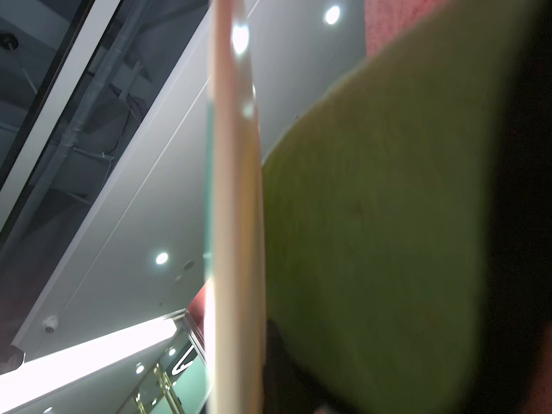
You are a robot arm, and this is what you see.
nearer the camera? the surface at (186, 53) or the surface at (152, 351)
The surface at (152, 351)
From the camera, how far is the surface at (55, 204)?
~5 ft
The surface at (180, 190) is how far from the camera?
~7 ft
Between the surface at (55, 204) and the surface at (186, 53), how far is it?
~5 ft
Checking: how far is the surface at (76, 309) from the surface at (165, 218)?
~4 ft
